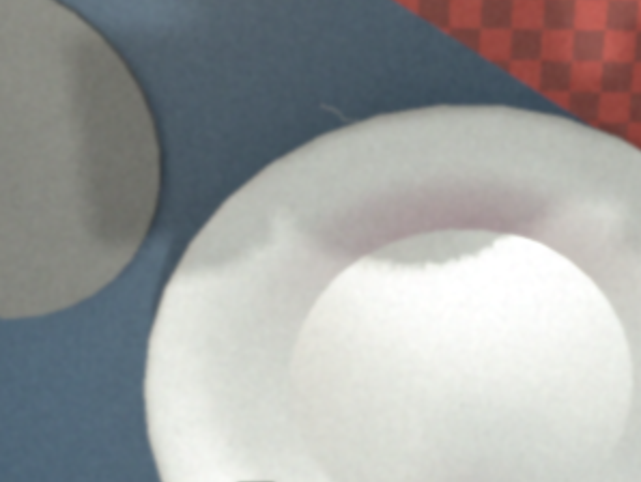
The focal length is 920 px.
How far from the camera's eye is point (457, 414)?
11.19 inches

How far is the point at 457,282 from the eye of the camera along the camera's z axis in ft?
0.882

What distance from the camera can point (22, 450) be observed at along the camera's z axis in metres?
0.310

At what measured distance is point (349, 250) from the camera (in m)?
0.267

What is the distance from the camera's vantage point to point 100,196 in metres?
0.271

